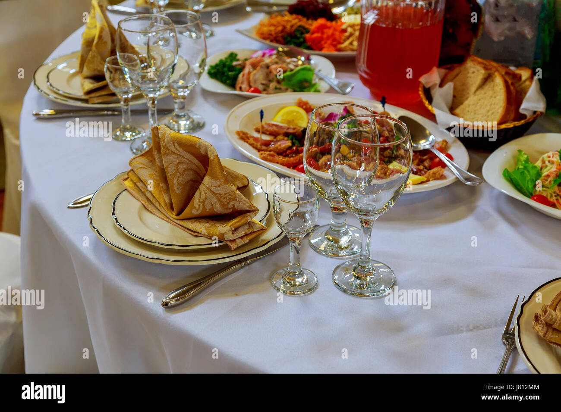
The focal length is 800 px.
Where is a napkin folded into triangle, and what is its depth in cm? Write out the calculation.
Location: (193, 188)
Endpoints: (141, 154), (257, 235)
Size in pixels = √((257 − 141)² + (235 − 154)²) = 141 px
True size ≈ 16.2 cm
Depth = focal length × true size ÷ size in pixels = 800 × 16.2 ÷ 141 = 91.9 cm
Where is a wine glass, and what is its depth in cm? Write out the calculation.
Location: (370, 190)
Endpoints: (363, 296), (375, 114)
Size in pixels = √((375 − 363)² + (296 − 114)²) = 182 px
True size ≈ 18.9 cm
Depth = focal length × true size ÷ size in pixels = 800 × 18.9 ÷ 182 = 83.1 cm
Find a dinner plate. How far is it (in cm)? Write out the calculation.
Location: (283, 100)
Endpoints: (228, 115), (467, 152)
Size in pixels = √((467 − 228)² + (152 − 115)²) = 242 px
True size ≈ 36.6 cm
Depth = focal length × true size ÷ size in pixels = 800 × 36.6 ÷ 242 = 121.0 cm
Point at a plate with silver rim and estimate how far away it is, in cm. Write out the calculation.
Location: (173, 254)
Endpoints: (91, 226), (282, 236)
Size in pixels = √((282 − 91)² + (236 − 226)²) = 191 px
True size ≈ 21.6 cm
Depth = focal length × true size ÷ size in pixels = 800 × 21.6 ÷ 191 = 90.5 cm
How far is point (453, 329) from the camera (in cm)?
83.6
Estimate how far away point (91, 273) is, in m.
0.913
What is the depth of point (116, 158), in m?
1.131
